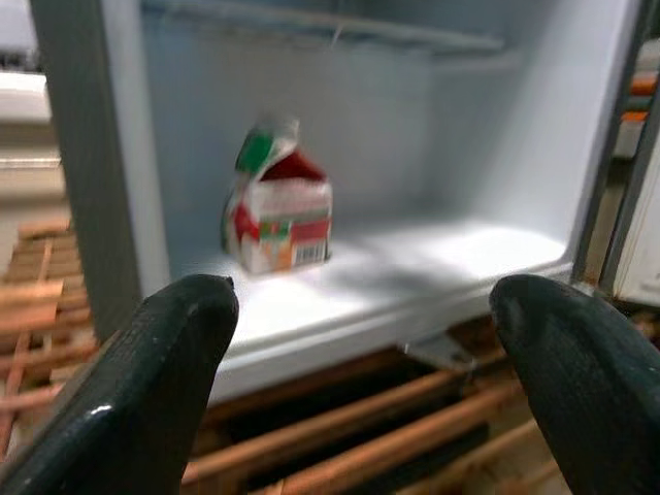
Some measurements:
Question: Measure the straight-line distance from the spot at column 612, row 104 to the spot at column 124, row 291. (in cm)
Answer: 38.9 cm

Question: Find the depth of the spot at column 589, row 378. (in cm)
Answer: 6.6 cm

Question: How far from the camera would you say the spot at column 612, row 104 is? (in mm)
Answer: 344 mm

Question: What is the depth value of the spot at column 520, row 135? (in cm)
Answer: 40.7 cm

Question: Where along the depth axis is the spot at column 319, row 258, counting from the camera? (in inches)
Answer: 13.9 in

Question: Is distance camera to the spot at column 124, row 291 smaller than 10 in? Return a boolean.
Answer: true

